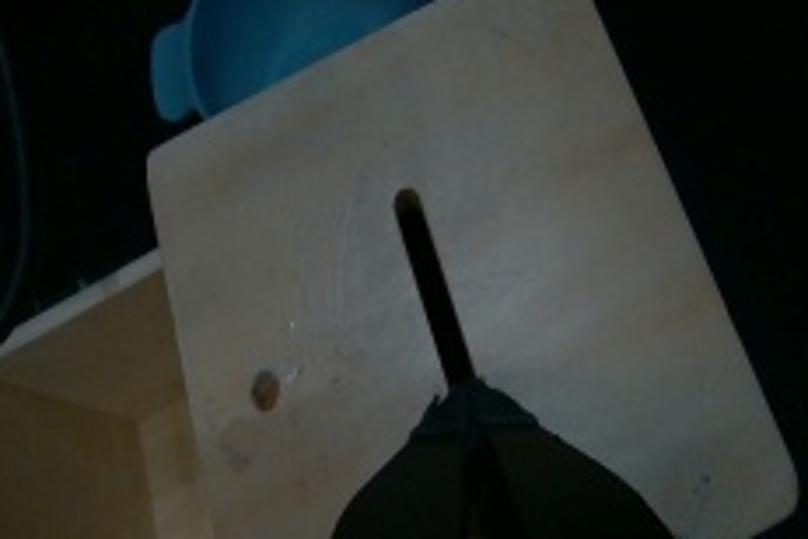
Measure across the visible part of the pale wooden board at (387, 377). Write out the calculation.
Physical size: about 14.5 cm
Opposite edges: (204, 458), (695, 244)
Size in pixels = sqrt((695 - 204)^2 + (458 - 244)^2) = 536 px
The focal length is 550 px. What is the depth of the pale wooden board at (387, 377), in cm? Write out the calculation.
Depth = focal length * physical size / size in pixels = 550 * 14.5 / 536 = 14.9 cm
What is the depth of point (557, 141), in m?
0.16
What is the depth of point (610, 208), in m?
0.16
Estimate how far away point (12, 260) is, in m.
0.29
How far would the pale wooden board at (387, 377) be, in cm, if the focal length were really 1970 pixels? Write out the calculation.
Depth = focal length * physical size / size in pixels = 1970 * 14.5 / 536 = 53.3 cm
